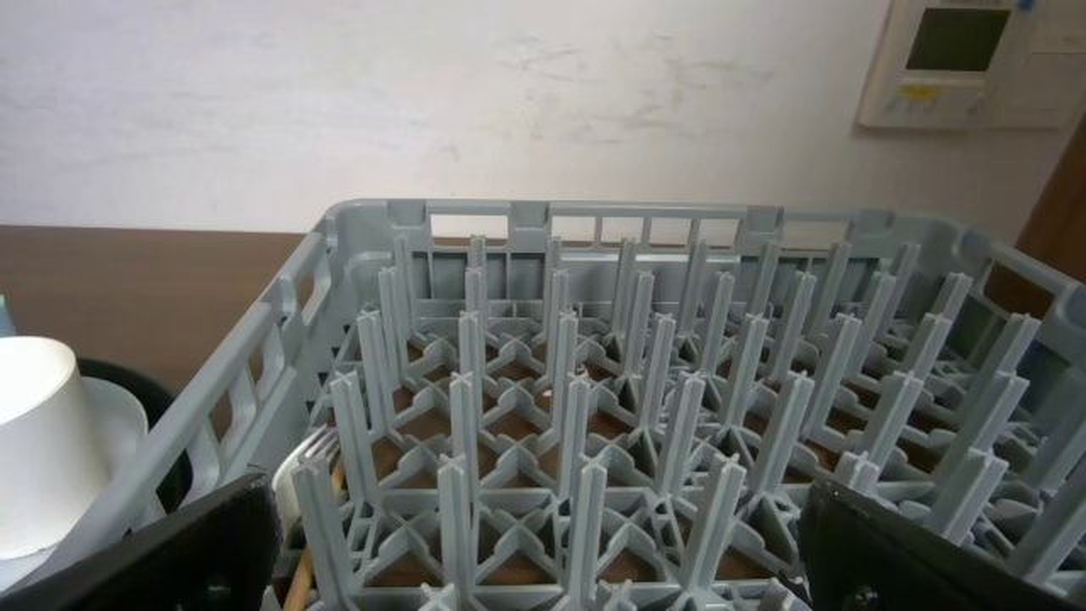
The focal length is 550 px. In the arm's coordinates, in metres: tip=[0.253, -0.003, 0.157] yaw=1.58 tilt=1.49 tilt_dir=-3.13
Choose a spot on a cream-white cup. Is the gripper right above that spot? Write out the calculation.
Cream-white cup: at (55, 472)
Where the gripper would land: below the picture
Gap right in the picture ≈ -0.221 m
Gap up in the picture ≈ 0.114 m
Picture right, in the arm's axes = (cos(yaw), sin(yaw)) = (cos(1.58), sin(1.58)) = (-0.009, 1.000)
Picture up, in the arm's axes = (-sin(yaw), cos(yaw)) = (-1.000, -0.009)
Move = gap right × picture right + gap up × picture up = -0.221 × (-0.009, 1.000) + 0.114 × (-1.000, -0.009) = (-0.112, -0.222) m
New position = tip + move = (0.253, -0.003) + (-0.112, -0.222) = (0.141, -0.225) m
Length of the move = √((-0.112)² + (-0.222)²) = 0.249 m
Lined up (within 0.02 m)? 0.249 ≥ 0.02, so no
